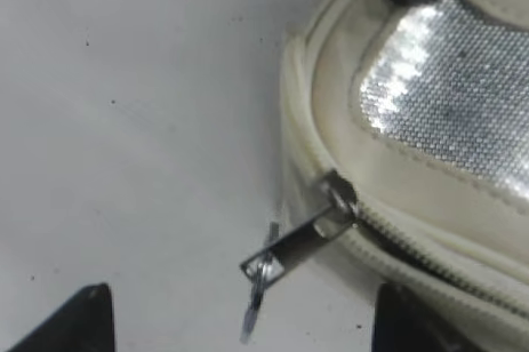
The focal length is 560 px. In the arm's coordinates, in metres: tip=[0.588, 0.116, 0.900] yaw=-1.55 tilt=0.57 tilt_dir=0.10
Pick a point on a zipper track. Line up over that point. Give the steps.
Zipper track: at (414, 248)
Where the gripper would land: (250, 301)
Offset right in the image: about 0.036 m
Offset up in the image: about 0.015 m
Image right, in the arm's axes = (cos(yaw), sin(yaw)) = (cos(-1.55), sin(-1.55)) = (0.021, -1.000)
Image up, in the arm's axes = (-sin(yaw), cos(yaw)) = (1.000, 0.021)
Move = offset right * image right + offset up * image up = 0.036 * (0.021, -1.000) + 0.015 * (1.000, 0.021) = (0.016, -0.036) m
Target = tip + move = (0.588, 0.116) + (0.016, -0.036) = (0.604, 0.080) m
Distance to move = sqrt(0.016^2 + (-0.036)^2) = 0.039 m
Lined up before moving (within 0.02 m)? 0.039 >= 0.02, so no
